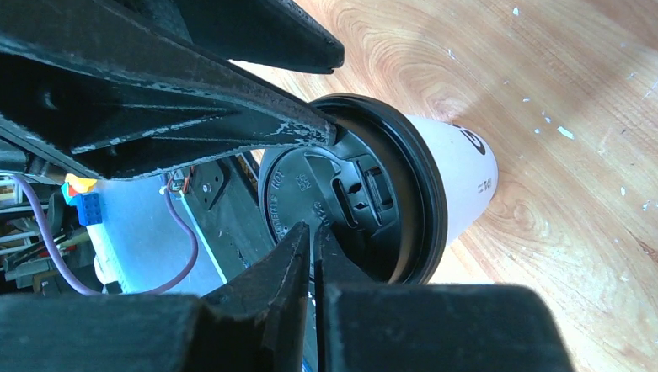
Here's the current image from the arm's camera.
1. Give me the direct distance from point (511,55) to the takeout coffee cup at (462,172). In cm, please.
Around 8.8 cm, point to point.
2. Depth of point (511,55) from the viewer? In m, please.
About 0.198 m.
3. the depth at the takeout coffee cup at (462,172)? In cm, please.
Roughly 15.8 cm from the viewpoint.
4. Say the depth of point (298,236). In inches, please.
I'd estimate 4.9 in.
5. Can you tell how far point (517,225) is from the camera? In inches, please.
It's roughly 8.3 in from the lens.
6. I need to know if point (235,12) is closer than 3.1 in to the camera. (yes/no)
No.
